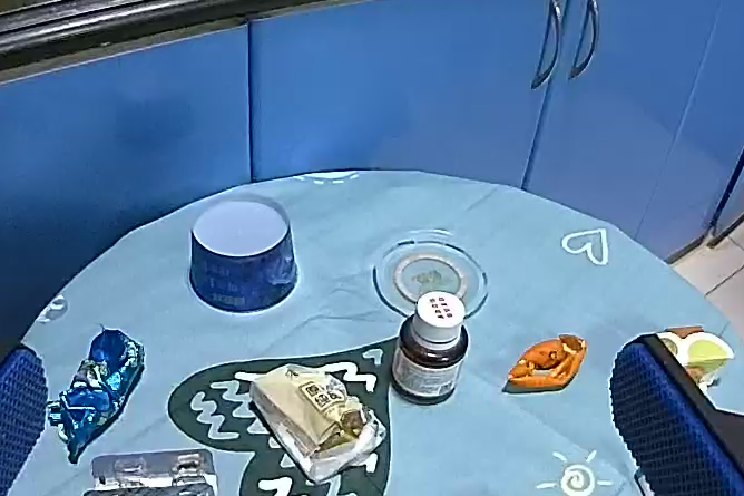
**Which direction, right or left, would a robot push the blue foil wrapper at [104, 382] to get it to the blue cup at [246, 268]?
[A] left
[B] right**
[B]

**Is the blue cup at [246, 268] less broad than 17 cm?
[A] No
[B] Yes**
[B]

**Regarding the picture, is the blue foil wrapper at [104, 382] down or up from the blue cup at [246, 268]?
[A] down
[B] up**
[A]

